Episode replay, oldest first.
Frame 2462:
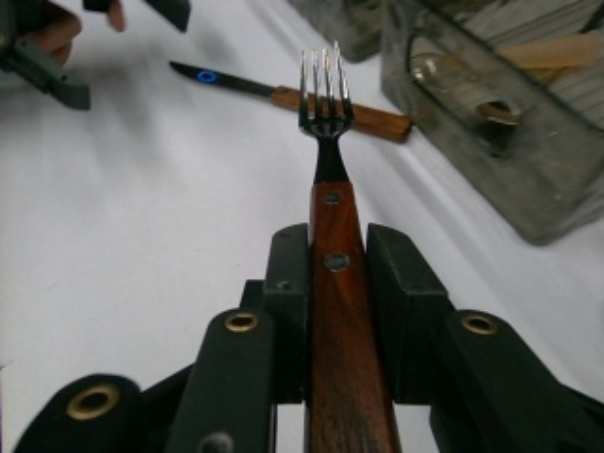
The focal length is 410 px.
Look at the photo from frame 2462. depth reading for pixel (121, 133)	29.3 centimeters
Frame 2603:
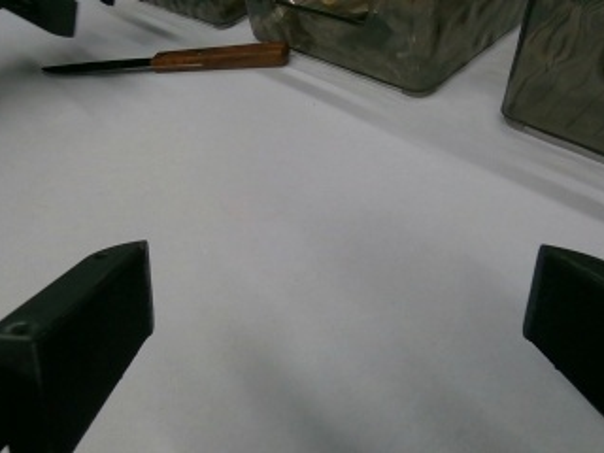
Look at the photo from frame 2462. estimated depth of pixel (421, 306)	7.1 centimeters
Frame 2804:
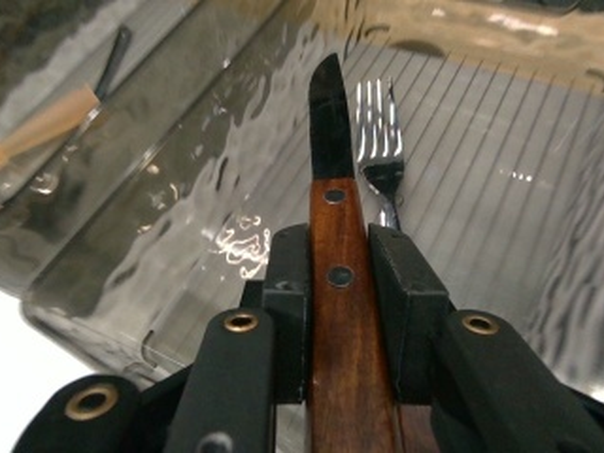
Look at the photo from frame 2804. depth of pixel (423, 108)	24.2 centimeters
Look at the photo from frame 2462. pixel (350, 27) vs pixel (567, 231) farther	pixel (350, 27)
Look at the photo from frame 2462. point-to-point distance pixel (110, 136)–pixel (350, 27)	18.5 centimeters
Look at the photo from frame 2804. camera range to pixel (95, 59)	30.7 centimeters
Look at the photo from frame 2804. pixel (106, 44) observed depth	31.4 centimeters
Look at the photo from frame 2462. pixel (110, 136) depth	29.2 centimeters
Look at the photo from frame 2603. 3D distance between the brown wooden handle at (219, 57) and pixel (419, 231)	18.1 centimeters
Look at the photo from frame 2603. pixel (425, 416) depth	11.8 centimeters
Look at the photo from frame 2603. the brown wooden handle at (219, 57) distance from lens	26.3 centimeters
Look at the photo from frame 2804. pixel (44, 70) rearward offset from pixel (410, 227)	9.2 centimeters
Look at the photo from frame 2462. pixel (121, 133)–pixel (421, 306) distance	28.0 centimeters
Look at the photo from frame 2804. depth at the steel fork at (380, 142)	23.2 centimeters
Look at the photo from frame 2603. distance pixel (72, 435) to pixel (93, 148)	21.0 centimeters
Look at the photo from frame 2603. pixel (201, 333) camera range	14.7 centimeters
